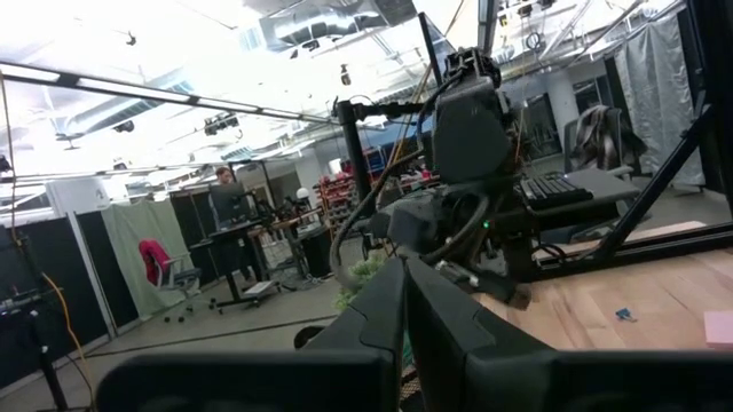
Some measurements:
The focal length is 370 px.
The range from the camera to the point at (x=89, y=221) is 3.90 metres.
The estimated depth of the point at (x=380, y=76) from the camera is 4.64 metres.
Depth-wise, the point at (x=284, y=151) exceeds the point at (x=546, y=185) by 3.76 metres.
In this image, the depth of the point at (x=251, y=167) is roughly 4.82 metres.
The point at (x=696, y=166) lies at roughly 3.46 metres from the camera.
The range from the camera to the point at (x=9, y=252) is 2.97 metres.
